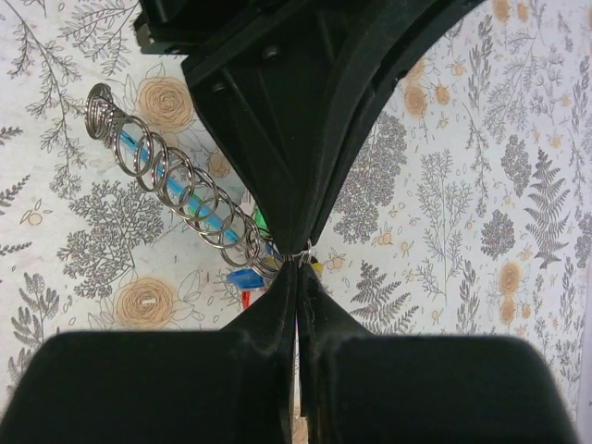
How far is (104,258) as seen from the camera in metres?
0.247

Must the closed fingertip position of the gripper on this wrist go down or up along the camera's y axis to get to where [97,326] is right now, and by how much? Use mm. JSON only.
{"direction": "down", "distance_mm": 50}

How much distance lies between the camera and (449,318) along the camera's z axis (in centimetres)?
39.7

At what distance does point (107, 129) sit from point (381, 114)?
0.235 m

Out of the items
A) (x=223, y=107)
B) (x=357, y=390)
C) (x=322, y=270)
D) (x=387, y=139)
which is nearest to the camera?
(x=357, y=390)

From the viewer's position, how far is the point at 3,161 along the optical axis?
0.723ft

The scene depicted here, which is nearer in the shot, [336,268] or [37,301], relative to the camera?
[37,301]

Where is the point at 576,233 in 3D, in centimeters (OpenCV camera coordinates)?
(38.7, 1.0, 49.9)

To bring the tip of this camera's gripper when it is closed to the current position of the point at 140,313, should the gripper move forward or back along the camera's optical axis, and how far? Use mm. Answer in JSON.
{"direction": "forward", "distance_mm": 110}

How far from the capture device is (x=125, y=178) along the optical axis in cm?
25.1

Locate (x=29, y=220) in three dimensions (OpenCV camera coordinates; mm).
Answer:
(-172, -4, 228)

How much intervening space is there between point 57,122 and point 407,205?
299 mm

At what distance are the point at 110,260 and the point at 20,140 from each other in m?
0.092

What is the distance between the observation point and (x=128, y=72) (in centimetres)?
24.8

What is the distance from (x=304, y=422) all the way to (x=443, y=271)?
0.356 m

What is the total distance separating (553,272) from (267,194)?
491 millimetres

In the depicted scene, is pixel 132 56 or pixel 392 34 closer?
pixel 392 34

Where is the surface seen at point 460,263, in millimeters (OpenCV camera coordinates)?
(178, 41, 400)

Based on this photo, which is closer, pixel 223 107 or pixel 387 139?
pixel 223 107

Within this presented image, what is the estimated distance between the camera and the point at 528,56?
1.425 ft

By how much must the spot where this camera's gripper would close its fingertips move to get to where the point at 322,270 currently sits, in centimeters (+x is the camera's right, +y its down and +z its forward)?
(2.1, 2.1, 17.2)

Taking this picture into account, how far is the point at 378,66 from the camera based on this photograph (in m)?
0.107

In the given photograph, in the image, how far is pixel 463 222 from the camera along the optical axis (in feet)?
1.309

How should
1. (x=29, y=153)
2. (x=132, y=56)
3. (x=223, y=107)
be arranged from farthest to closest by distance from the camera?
(x=132, y=56) > (x=29, y=153) > (x=223, y=107)

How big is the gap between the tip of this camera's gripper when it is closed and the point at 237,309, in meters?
0.158

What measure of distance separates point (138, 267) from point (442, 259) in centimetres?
29.9

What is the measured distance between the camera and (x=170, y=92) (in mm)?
261
